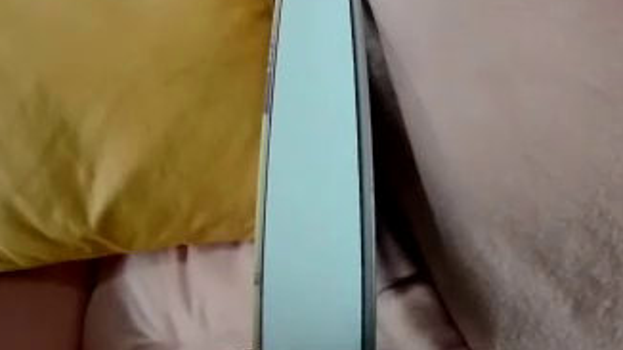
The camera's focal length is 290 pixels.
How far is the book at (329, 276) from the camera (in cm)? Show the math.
Actual size: about 3.5 cm
Edges: (255, 275), (373, 278)
Apparent size = sqrt((373 - 255)^2 + (278 - 275)^2) = 118 px
Depth = focal length * actual size / apparent size = 290 * 3.5 / 118 = 8.6 cm
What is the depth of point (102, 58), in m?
0.15
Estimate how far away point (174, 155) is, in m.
0.19
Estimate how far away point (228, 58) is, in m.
0.18
